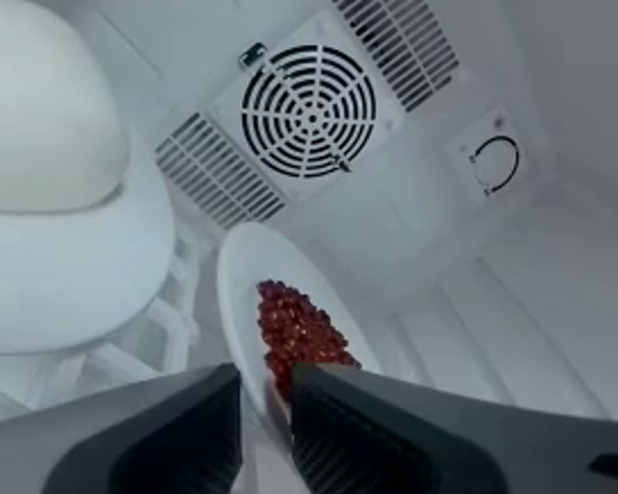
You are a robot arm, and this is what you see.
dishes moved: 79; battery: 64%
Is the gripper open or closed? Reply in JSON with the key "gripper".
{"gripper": "closed"}
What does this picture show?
It shows a gripper holding a white dish of small red pieces inside a white compartment with a fan and vents.
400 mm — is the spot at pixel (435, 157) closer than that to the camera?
Yep
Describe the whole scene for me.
The view is inside a white, fridge-like compartment with a round fan grille and slatted vents on its back wall. A white dish holding a pile of small dark red pieces is between the dark gripper fingers. On the left, a smooth, rounded white object sits on a white plate above a white rack.
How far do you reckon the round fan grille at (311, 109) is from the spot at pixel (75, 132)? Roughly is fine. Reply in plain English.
Best guess: 130 mm.
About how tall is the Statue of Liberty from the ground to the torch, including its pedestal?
About 93 metres
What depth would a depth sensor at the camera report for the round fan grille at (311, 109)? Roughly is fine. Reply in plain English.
I'd estimate 180 mm.
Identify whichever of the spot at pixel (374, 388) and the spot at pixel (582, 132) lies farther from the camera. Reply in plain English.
The spot at pixel (582, 132) is further away.
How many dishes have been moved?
79 dishes
